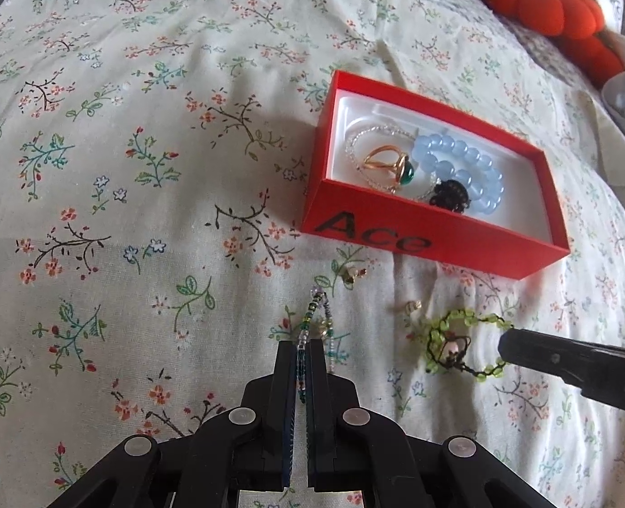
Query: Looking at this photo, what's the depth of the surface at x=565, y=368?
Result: Approx. 105 mm
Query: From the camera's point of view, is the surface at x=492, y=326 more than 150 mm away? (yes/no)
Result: Yes
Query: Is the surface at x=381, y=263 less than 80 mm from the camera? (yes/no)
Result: No
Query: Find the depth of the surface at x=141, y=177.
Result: Approx. 180 mm
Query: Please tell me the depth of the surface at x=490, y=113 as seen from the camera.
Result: Approx. 325 mm
